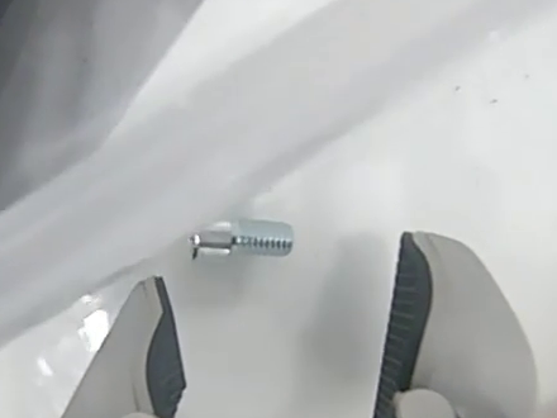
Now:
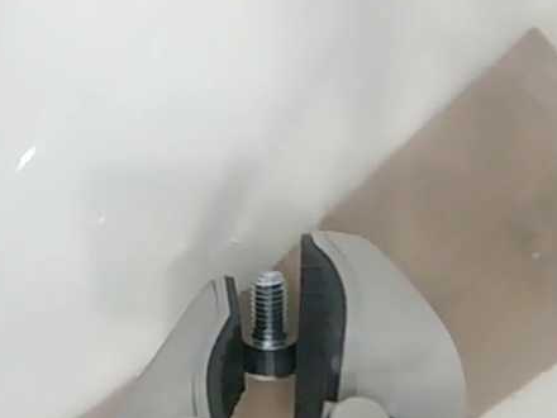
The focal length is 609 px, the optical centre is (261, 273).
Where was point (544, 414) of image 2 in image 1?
out of view
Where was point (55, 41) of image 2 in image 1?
[412, 198]
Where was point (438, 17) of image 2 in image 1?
out of view
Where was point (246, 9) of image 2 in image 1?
out of view
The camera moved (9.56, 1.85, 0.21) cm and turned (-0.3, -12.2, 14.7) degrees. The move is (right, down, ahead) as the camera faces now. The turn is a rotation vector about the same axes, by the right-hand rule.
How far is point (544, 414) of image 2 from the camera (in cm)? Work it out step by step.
Match in image 1: out of view, so can't triangulate
Depth by eye ≈ 13.1 cm
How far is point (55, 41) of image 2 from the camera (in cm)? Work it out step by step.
Match in image 1: (412, 198)
Lens distortion: small
Without the rotation = (412, 198) rotated by (0.3, 12.2, -14.7) degrees = (531, 133)
Parallax in x = 531 - 55 = 476 px
Pixels from centre = 531 - 261 = 270 px
Depth = (focal length · move right - pixels from centre · move ahead) / parallax = (609 · 9.56 - 270 · 0.21) / 476 = (5822.04 - 56.7) / 476 = 5765.34 / 476 = 12.1 cm
